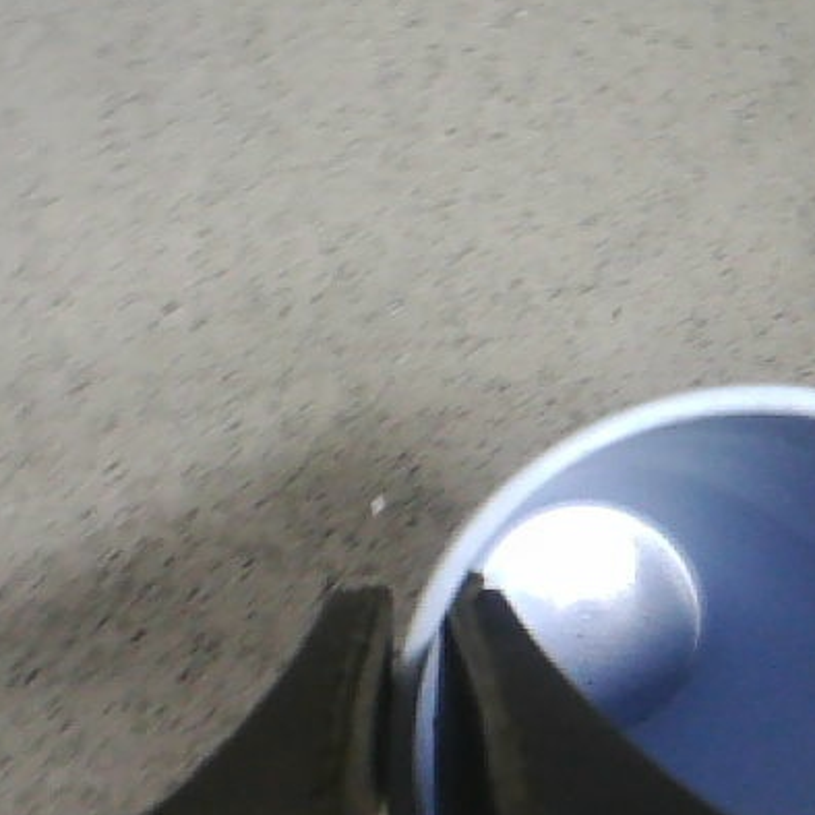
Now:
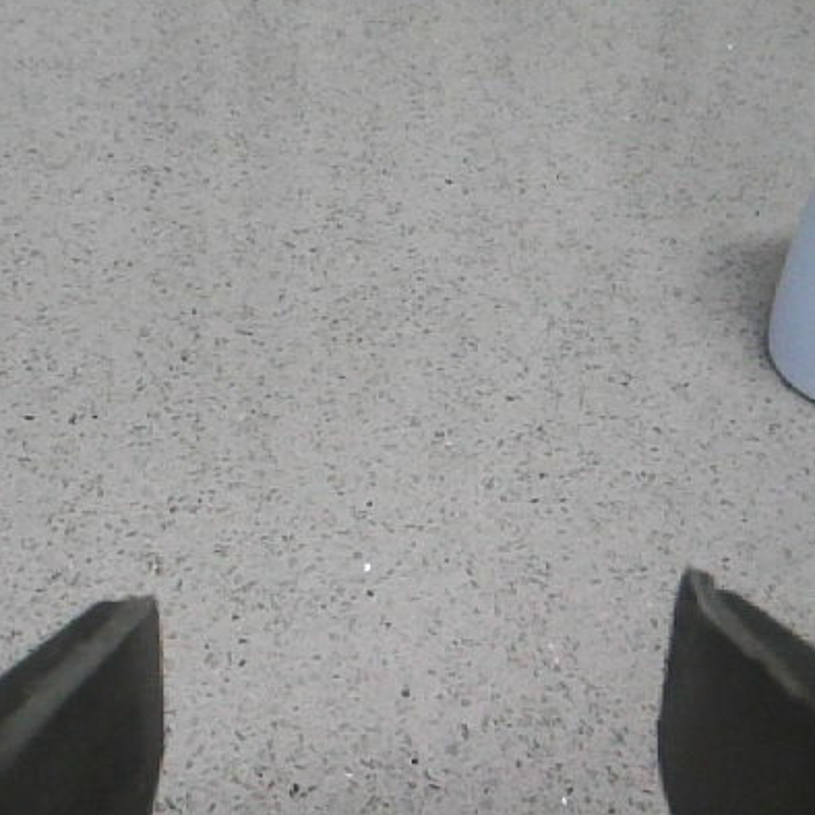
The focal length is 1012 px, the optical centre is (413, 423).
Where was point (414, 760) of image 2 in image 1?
out of view
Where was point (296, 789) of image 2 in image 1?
out of view
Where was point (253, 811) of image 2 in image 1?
out of view
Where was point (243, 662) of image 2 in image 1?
out of view
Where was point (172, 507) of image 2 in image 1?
out of view
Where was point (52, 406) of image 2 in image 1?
out of view
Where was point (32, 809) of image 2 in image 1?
on the gripper
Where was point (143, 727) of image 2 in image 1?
on the gripper
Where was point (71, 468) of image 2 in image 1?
out of view
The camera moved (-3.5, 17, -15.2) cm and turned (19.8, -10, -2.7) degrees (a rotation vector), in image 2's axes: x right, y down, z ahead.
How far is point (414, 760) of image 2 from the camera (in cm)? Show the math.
In image 1: out of view, so can't triangulate
Depth ≈ 28.2 cm
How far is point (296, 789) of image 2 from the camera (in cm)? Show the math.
In image 1: out of view, so can't triangulate
Depth ≈ 27.4 cm
